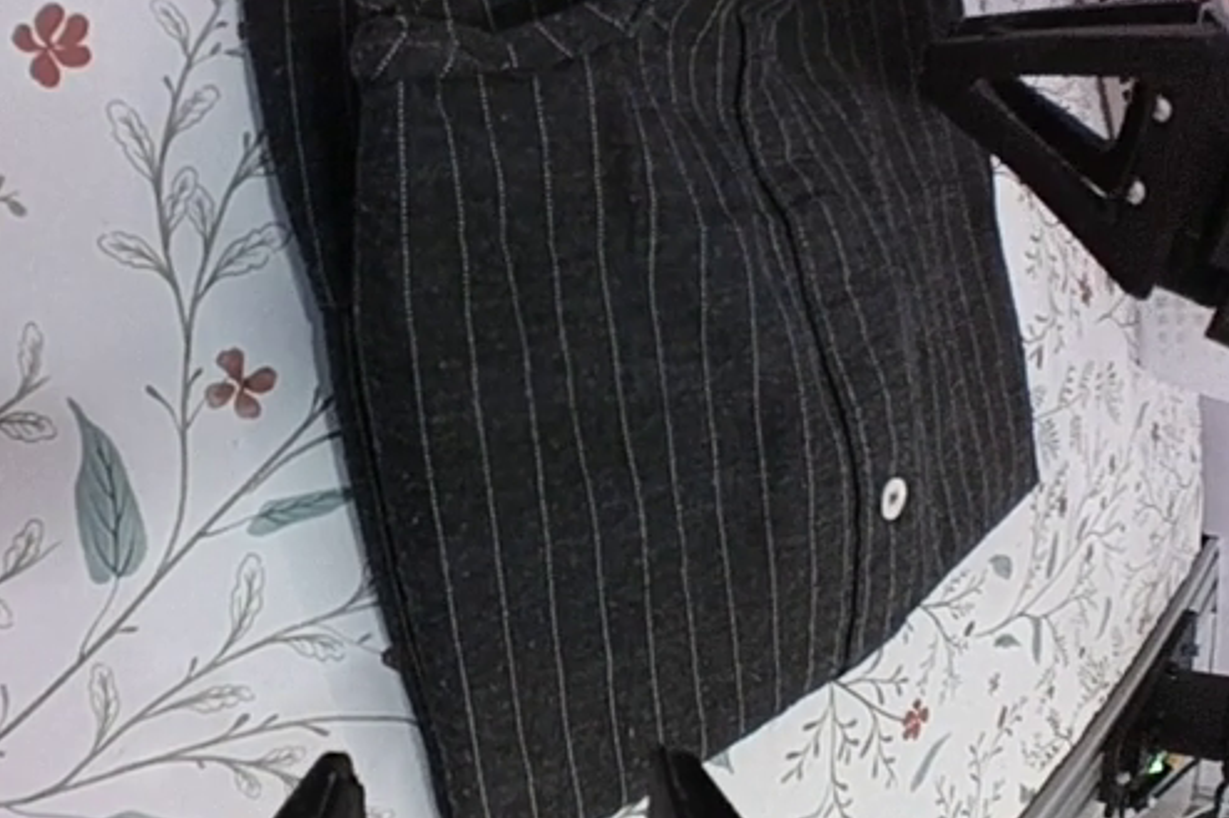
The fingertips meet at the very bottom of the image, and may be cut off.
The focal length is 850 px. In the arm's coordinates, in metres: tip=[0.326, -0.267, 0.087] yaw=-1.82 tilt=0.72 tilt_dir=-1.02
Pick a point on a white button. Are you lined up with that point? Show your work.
White button: at (896, 493)
Where the gripper would land if it went straight down: (292, 627)
Error right in the picture ≈ 0.146 m
Error up in the picture ≈ 0.022 m
Picture right, in the arm's axes = (cos(yaw), sin(yaw)) = (cos(-1.82), sin(-1.82)) = (-0.247, -0.969)
Picture up, in the arm's axes = (-sin(yaw), cos(yaw)) = (0.969, -0.247)
Move = error right × picture right + error up × picture up = 0.146 × (-0.247, -0.969) + 0.022 × (0.969, -0.247) = (-0.015, -0.147) m
New position = tip + move = (0.326, -0.267) + (-0.015, -0.147) = (0.311, -0.414) m
Distance to move = √((-0.015)² + (-0.147)²) = 0.148 m
Lined up (within 0.02 m)? 0.148 ≥ 0.02, so no
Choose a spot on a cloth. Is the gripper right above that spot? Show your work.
Cloth: at (648, 234)
Where the gripper would land if it went straight down: (292, 627)
Error right in the picture ≈ 0.065 m
Error up in the picture ≈ 0.082 m
Picture right, in the arm's axes = (cos(yaw), sin(yaw)) = (cos(-1.82), sin(-1.82)) = (-0.247, -0.969)
Picture up, in the arm's axes = (-sin(yaw), cos(yaw)) = (0.969, -0.247)
Move = error right × picture right + error up × picture up = 0.065 × (-0.247, -0.969) + 0.082 × (0.969, -0.247) = (0.063, -0.083) m
New position = tip + move = (0.326, -0.267) + (0.063, -0.083) = (0.389, -0.350) m
Distance to move = √(0.063² + (-0.083)²) = 0.104 m
Lined up (within 0.02 m)? 0.104 ≥ 0.02, so no
